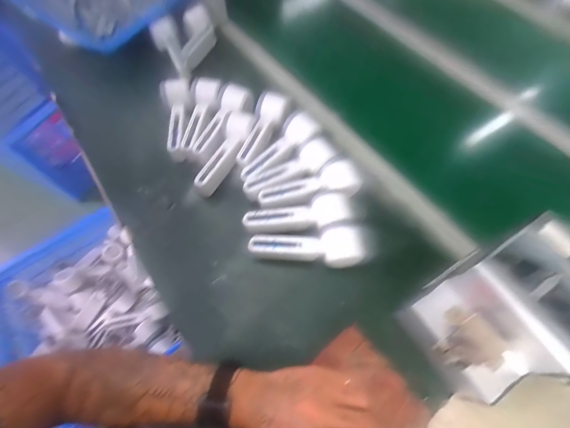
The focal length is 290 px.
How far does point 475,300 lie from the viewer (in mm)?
333

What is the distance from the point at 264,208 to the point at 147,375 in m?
0.258

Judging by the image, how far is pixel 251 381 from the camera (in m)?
0.337

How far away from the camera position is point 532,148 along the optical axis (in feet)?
2.312

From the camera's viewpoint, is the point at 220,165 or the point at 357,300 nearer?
the point at 357,300

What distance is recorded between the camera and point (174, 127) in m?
0.508

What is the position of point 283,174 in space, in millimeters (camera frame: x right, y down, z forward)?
(-3, -64, 481)

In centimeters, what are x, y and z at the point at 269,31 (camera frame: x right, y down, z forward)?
(-4.3, -50.9, 82.1)

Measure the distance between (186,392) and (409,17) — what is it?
124.4cm

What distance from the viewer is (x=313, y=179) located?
477 millimetres

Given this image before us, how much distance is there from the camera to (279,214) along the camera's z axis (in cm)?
45.3

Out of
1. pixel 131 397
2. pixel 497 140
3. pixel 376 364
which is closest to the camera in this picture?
pixel 131 397

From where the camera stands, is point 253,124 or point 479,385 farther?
point 253,124

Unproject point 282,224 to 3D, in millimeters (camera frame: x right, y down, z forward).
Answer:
(-4, 16, 449)

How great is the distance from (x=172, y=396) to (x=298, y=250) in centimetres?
22.8

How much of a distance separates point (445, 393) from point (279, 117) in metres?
0.489

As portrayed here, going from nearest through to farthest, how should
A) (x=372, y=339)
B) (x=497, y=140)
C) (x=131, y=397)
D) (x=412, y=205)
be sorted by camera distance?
(x=131, y=397)
(x=372, y=339)
(x=412, y=205)
(x=497, y=140)

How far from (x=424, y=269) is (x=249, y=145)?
0.342 meters

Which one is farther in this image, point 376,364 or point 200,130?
point 200,130

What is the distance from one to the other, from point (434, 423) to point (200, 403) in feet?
0.952

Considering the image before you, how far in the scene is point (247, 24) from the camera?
748 mm

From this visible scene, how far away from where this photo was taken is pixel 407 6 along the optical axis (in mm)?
1005

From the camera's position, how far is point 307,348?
41.6cm
